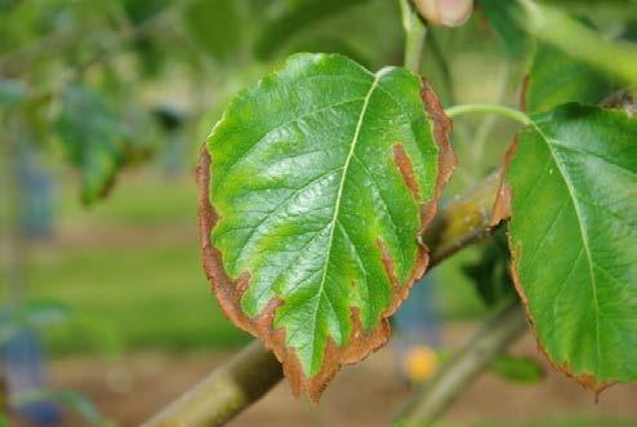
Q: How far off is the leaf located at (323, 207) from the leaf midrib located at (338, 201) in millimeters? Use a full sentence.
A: The Euclidean distance from the leaf midrib located at (338, 201) to the leaf located at (323, 207) measures 4 millimetres.
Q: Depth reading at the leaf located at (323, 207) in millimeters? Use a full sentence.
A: The leaf located at (323, 207) has a depth from the camera of 402 millimetres.
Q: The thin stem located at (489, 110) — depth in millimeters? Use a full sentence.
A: From the viewpoint of this photo, the thin stem located at (489, 110) is 430 millimetres away.
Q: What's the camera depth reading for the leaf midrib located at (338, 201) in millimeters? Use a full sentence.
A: The camera depth at the leaf midrib located at (338, 201) is 403 millimetres.
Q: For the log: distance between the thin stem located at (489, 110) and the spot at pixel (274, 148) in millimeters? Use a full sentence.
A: The thin stem located at (489, 110) and the spot at pixel (274, 148) sit about 59 millimetres from each other.
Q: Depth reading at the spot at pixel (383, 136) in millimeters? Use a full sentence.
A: The distance between the lens and the spot at pixel (383, 136) is 410 millimetres.
